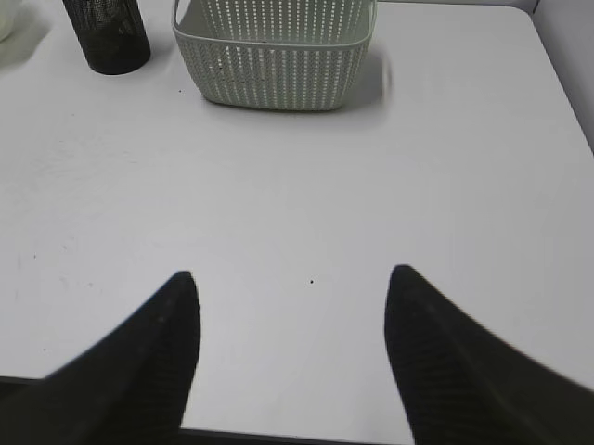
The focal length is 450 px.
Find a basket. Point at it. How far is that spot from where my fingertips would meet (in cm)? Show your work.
Where the fingertips would meet: at (294, 300), depth ≈ 12.1 cm
Basket: at (273, 55), depth ≈ 44.1 cm
Forward = object depth - fingertip depth = 44.1 - 12.1 = 32.0 cm
Right of the fingertips ≈ -2.4 cm
Down from the fingertips ≈ -17.0 cm
Total distance = √(forward² + right² + down²) = √(32.0² + (-2.4)² + (-17.0)²) = 36.3 cm
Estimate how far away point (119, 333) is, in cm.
8.6
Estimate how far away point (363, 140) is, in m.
0.480
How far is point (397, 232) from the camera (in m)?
0.405
